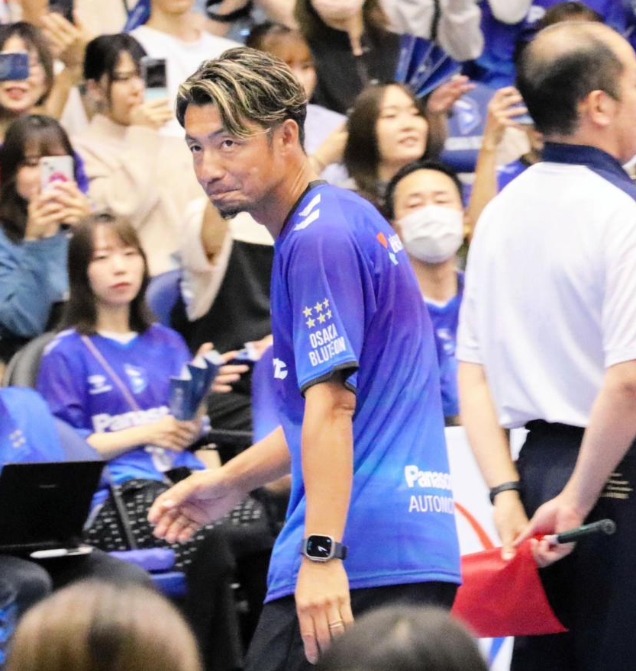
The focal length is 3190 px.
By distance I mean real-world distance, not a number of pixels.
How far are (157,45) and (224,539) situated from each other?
183 inches

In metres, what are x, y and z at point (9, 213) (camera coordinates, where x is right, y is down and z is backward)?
(-1.31, -0.52, -13.55)

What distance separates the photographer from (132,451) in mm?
12343

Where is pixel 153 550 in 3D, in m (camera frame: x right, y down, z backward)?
(-0.61, 0.80, -11.87)

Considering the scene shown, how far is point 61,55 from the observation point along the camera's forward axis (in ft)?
53.0

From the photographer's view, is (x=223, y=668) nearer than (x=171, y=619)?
No

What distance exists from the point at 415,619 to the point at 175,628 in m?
0.33

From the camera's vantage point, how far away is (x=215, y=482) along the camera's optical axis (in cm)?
737

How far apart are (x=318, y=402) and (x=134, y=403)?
20.2 ft

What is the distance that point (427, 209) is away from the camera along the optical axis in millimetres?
12954

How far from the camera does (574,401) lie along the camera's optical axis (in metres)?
7.79

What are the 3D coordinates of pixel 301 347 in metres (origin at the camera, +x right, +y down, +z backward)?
(-0.03, 0.02, -6.47)

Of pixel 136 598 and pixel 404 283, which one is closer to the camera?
pixel 136 598

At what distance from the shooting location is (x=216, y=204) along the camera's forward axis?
265 inches

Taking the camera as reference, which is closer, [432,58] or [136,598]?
[136,598]

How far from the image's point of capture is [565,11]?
1678 cm

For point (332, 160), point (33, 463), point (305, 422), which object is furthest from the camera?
point (332, 160)

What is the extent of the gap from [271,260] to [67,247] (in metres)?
1.10

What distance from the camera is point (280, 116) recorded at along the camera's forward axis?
6.65 meters

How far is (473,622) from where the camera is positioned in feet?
25.9

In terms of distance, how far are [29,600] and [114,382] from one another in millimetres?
1999

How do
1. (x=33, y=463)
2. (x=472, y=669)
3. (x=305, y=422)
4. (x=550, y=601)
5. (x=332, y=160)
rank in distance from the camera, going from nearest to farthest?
(x=472, y=669), (x=305, y=422), (x=550, y=601), (x=33, y=463), (x=332, y=160)

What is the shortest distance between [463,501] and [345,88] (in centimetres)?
564
